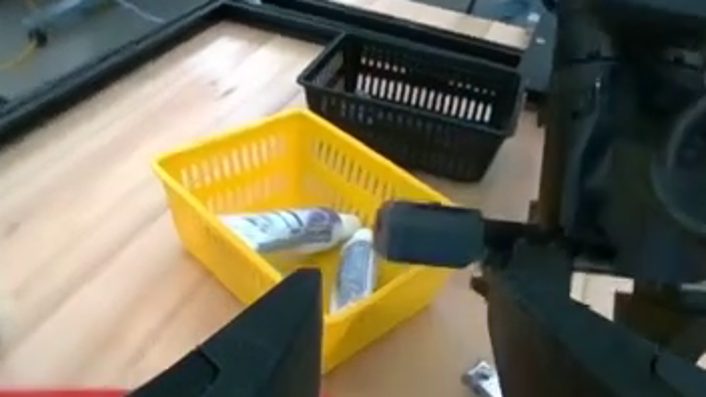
Which would the camera see as farther away: the spot at [303, 155] or the spot at [189, 131]?
=> The spot at [189, 131].
For this image, is the camera closer to the spot at [95, 367] or not, when compared with the spot at [209, 149]? Reply YES or NO.
=> YES.
Who is nearer to the camera, the spot at [572, 223] or the spot at [644, 9]?
=> The spot at [644, 9].
what depth is the spot at [199, 161] at
=> About 37.2 cm.
